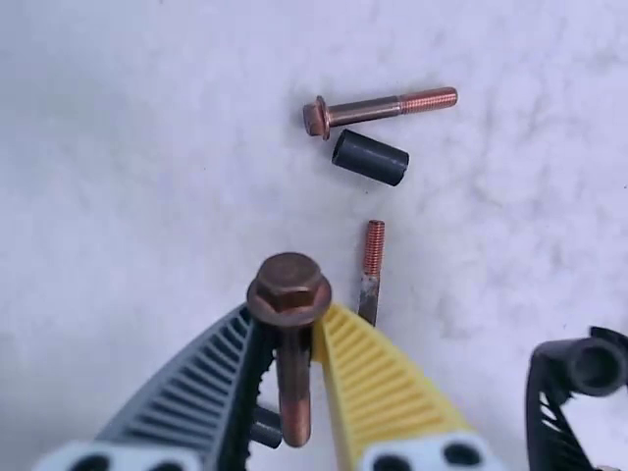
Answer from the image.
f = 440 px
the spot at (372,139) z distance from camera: 21.7 centimetres
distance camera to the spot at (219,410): 8.8 centimetres
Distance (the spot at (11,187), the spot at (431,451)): 23.6 centimetres
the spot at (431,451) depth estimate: 7.7 centimetres
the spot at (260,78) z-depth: 21.5 centimetres
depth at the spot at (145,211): 22.9 centimetres
